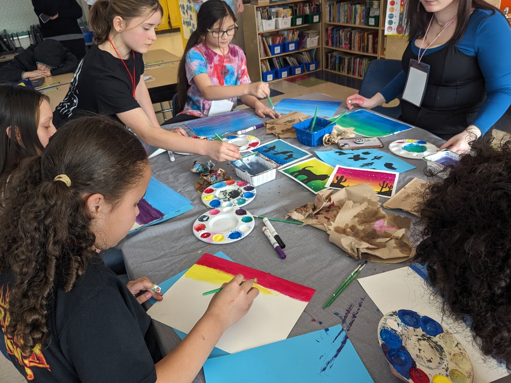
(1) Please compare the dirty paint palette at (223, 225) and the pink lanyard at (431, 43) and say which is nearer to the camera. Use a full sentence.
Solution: Of the dirty paint palette at (223, 225) and the pink lanyard at (431, 43), the shallower in depth is the dirty paint palette.
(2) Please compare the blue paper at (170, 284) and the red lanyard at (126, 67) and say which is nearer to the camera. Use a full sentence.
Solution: Of the blue paper at (170, 284) and the red lanyard at (126, 67), the shallower in depth is the blue paper.
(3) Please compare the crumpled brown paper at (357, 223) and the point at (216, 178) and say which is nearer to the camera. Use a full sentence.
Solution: Of the crumpled brown paper at (357, 223) and the point at (216, 178), the shallower in depth is the crumpled brown paper at (357, 223).
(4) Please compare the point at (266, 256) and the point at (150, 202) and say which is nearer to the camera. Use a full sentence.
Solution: Of the point at (266, 256) and the point at (150, 202), the shallower in depth is the point at (266, 256).
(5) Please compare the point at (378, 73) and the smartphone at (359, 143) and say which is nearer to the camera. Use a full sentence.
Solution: Of the point at (378, 73) and the smartphone at (359, 143), the shallower in depth is the smartphone at (359, 143).
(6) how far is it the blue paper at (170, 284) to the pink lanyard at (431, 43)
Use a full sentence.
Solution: The pink lanyard at (431, 43) lies at a distance from the blue paper at (170, 284) of about 1.29m.
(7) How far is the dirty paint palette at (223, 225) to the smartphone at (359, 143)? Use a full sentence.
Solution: The straight-line distance between the dirty paint palette at (223, 225) and the smartphone at (359, 143) is 0.58m.
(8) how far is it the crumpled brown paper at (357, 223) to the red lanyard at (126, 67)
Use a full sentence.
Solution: The straight-line distance between the crumpled brown paper at (357, 223) and the red lanyard at (126, 67) is 1.00m.
